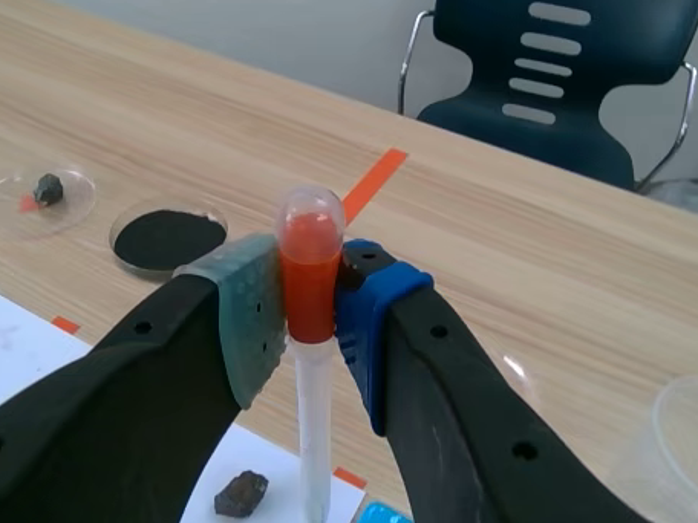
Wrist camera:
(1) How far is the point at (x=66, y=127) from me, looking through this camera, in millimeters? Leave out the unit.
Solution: 582
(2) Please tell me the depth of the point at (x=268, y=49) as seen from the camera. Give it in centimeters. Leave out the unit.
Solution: 119.6
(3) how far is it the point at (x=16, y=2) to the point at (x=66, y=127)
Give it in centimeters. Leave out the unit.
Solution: 33.8
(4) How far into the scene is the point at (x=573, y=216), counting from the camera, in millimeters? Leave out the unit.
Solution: 525
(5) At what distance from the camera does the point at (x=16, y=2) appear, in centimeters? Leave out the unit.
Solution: 78.6
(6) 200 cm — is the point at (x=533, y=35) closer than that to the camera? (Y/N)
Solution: Y.
